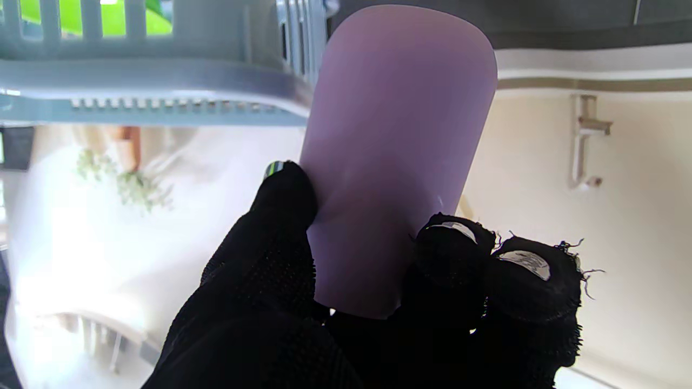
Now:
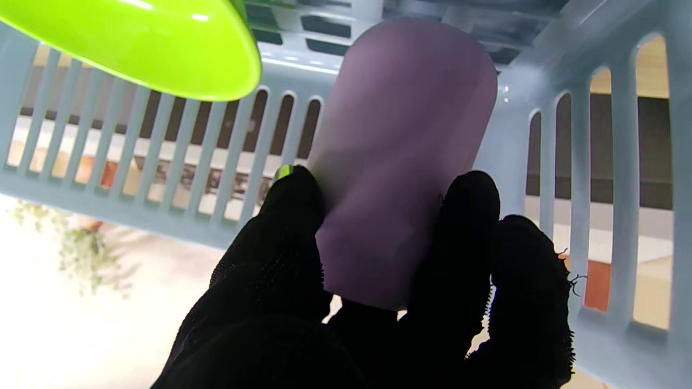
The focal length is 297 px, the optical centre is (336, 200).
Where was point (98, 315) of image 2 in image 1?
[158, 225]
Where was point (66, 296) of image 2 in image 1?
[133, 219]
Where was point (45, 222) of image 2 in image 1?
[101, 173]
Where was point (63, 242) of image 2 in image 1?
[118, 184]
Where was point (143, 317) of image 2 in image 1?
[185, 217]
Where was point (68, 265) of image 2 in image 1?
[127, 199]
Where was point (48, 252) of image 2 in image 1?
[111, 193]
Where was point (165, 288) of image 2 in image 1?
[193, 195]
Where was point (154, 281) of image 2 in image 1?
[185, 192]
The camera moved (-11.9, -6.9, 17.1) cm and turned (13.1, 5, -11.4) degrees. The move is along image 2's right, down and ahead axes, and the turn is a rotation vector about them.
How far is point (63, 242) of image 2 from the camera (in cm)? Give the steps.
Match in image 1: (118, 184)
Lens distortion: small
Corrected for the turn = (118, 184) rotated by (-13.1, -5, 11.4) degrees = (77, 204)
Parallax in y = 204 − 242 = -38 px
Pixels from centre = 204 − 200 = 4 px
Depth = (focal length × move down − pixels from centre × move ahead) ÷ parallax = (297 × (-6.9) − 4 × 17.1) ÷ (-38) = (-2049.3 − 68.4) ÷ (-38) = -2117.7 ÷ (-38) = 55.7 cm
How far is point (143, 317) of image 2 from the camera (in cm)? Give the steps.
Match in image 1: (185, 217)
Lens distortion: small
Corrected for the turn = (185, 217) rotated by (-13.1, -5, 11.4) degrees = (138, 253)
Parallax in y = 253 − 317 = -64 px
Pixels from centre = 253 − 200 = 53 px
Depth = (focal length × move down − pixels from centre × move ahead) ÷ parallax = (297 × (-6.9) − 53 × 17.1) ÷ (-64) = (-2049.3 − 906.3) ÷ (-64) = -2955.6 ÷ (-64) = 46.2 cm
